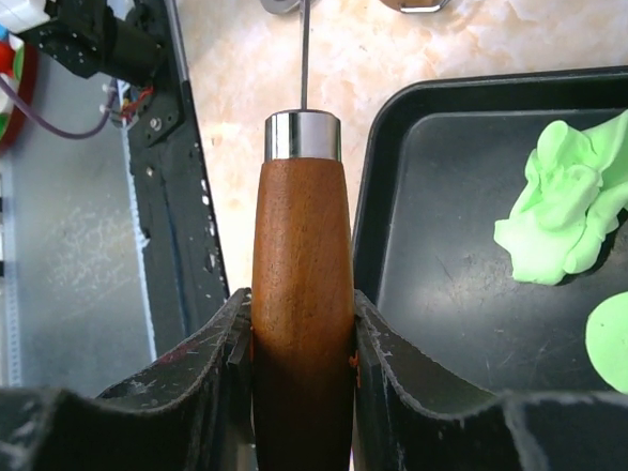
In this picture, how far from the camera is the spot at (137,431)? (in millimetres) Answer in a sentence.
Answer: Looking through the camera, the spot at (137,431) is about 48 mm away.
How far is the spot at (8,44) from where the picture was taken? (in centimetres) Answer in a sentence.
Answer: The camera sees the spot at (8,44) at a depth of 80.6 cm.
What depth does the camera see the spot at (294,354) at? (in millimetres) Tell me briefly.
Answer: The spot at (294,354) sits 103 mm from the camera.
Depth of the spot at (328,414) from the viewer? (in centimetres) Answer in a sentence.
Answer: The spot at (328,414) appears at a camera distance of 10.3 cm.
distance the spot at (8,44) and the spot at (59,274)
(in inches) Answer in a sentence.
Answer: The direct distance between the spot at (8,44) and the spot at (59,274) works out to 18.1 in.
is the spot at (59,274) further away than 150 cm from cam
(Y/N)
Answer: N.
